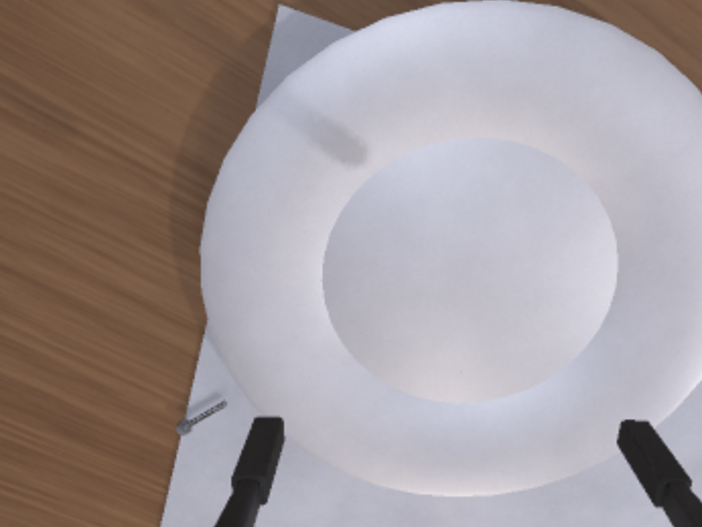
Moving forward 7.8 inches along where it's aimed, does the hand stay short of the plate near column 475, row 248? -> no
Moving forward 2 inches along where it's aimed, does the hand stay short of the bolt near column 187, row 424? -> yes
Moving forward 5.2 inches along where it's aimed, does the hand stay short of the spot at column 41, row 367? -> no
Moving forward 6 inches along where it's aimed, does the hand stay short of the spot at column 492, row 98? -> no
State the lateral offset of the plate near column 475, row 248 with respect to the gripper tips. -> right: 0.019 meters
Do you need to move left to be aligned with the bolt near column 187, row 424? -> yes
